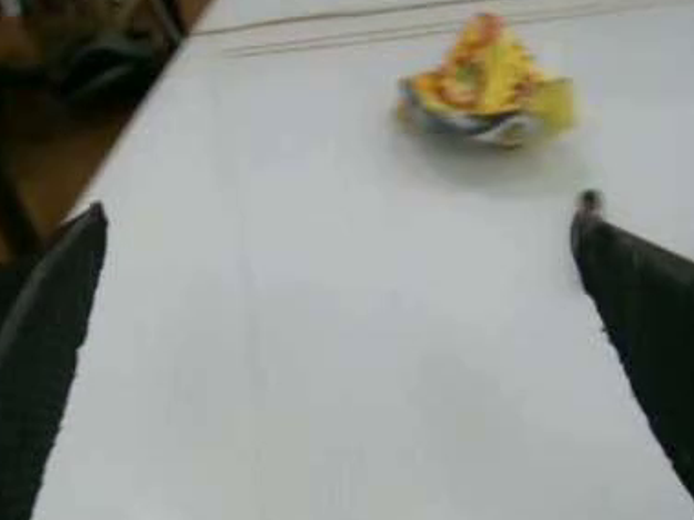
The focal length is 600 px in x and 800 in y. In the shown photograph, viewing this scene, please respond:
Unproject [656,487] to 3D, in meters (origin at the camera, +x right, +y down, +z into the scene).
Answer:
(0.107, 0.060, 0.224)

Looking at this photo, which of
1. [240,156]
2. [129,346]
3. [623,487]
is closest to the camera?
[623,487]

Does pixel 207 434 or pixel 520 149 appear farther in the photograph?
pixel 520 149

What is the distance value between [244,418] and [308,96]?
0.619ft

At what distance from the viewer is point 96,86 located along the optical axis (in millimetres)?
1695

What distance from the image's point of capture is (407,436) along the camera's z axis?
248mm

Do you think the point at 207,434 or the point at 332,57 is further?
the point at 332,57

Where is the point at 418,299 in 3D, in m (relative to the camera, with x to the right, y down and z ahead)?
(0.033, 0.013, 0.285)

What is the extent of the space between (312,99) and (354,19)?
0.078 meters

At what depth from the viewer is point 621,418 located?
9.43 inches

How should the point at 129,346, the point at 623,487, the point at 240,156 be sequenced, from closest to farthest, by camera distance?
the point at 623,487 → the point at 129,346 → the point at 240,156

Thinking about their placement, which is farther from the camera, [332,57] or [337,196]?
[332,57]

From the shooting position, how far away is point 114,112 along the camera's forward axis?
1903 millimetres

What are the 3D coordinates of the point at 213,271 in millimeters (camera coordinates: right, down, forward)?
(-73, 5, 317)

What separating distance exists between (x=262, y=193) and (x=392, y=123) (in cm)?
8.5

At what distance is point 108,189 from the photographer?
374mm

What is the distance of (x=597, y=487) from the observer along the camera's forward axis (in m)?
0.226

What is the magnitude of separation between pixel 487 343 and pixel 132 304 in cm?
18.3

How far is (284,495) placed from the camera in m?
0.241

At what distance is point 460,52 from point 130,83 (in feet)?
5.190

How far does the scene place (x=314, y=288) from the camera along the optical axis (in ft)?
0.982

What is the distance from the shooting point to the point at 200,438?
0.261 m

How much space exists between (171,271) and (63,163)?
171.3 cm
